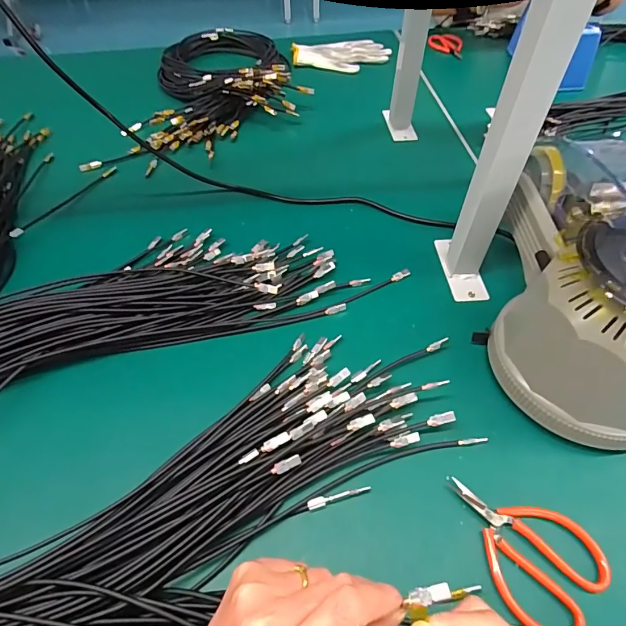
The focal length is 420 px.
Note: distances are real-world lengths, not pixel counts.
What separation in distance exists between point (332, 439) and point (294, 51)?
854 mm

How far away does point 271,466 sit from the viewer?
13.03 inches

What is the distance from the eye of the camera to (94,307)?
0.441 meters

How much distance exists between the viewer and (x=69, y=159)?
0.675 metres

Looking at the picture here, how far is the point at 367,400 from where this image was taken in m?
0.372

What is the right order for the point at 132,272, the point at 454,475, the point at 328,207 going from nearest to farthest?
the point at 454,475
the point at 132,272
the point at 328,207

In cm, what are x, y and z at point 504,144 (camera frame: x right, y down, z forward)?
(16.2, -14.2, 35.2)

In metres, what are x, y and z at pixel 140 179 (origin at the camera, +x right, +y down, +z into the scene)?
(-0.262, -0.203, 0.633)

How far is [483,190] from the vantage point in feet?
1.285

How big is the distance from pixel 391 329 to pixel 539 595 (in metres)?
0.243

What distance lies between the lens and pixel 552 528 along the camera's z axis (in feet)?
1.033

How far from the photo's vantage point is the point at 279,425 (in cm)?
35.4

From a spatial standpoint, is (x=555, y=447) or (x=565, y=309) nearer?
(x=565, y=309)

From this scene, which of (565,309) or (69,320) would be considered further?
(69,320)

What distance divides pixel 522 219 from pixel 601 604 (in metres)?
0.326

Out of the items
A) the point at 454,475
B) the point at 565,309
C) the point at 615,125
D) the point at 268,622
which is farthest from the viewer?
the point at 615,125

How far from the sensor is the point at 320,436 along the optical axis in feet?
1.145

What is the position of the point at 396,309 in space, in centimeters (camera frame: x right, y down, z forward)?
(9.1, -0.4, 45.5)

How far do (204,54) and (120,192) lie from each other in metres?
0.502

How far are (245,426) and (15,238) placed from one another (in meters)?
0.401

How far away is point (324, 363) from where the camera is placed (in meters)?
0.404

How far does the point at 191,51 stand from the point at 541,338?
915 millimetres
